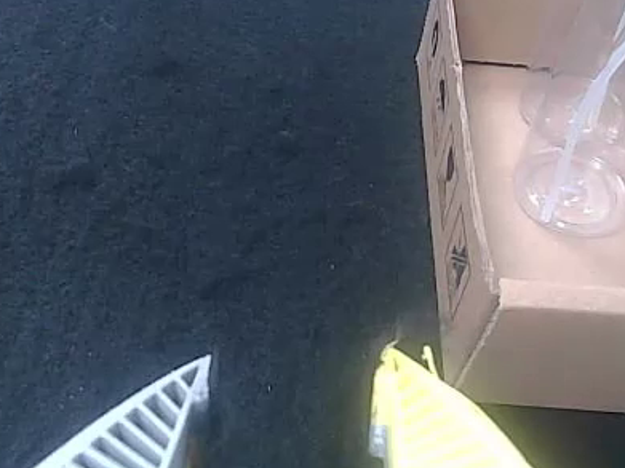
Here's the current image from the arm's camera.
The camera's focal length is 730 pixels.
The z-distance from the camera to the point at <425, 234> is 23.2 cm.
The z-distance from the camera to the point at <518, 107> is 26.9 cm.
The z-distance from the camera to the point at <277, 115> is 25.6 cm.
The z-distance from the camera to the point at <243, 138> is 24.8 cm.
